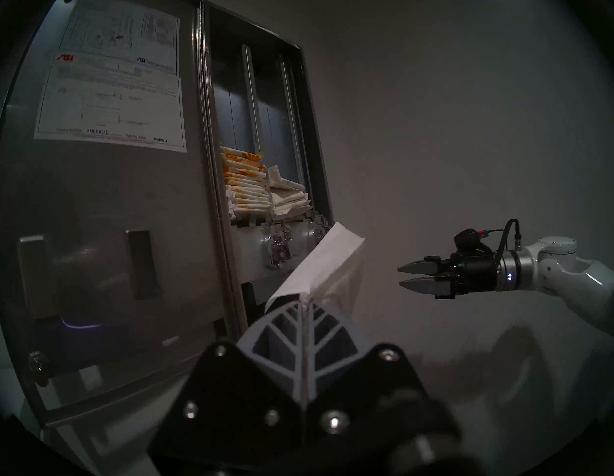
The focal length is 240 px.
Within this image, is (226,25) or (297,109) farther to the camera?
(297,109)

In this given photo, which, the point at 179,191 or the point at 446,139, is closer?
the point at 179,191

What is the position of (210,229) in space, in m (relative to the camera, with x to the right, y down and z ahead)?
(-0.152, -0.013, 0.370)

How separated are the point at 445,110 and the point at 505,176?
0.244 meters

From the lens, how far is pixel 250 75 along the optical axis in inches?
18.78

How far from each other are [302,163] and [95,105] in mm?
417

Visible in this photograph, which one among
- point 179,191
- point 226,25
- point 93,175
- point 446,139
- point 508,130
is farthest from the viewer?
point 446,139

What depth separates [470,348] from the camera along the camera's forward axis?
63.4 centimetres

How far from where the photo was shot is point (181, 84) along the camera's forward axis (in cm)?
35.4

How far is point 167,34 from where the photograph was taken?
1.089 feet

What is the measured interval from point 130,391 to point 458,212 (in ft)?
2.655

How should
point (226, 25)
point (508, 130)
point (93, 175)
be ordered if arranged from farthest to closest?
point (508, 130)
point (226, 25)
point (93, 175)

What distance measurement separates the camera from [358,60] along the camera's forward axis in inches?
30.00

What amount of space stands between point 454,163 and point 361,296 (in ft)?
1.531

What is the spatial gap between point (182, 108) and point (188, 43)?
145 mm

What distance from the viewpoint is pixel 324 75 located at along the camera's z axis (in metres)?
0.759

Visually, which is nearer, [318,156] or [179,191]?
[179,191]

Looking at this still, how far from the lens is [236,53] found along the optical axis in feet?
1.621

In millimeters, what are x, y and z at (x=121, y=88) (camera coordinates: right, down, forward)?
(-256, -207, 274)

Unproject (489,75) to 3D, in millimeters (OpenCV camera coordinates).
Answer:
(494, -438, 531)

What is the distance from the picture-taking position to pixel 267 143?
1.761 ft

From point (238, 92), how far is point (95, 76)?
0.328 m

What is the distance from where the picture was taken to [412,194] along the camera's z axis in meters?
0.710
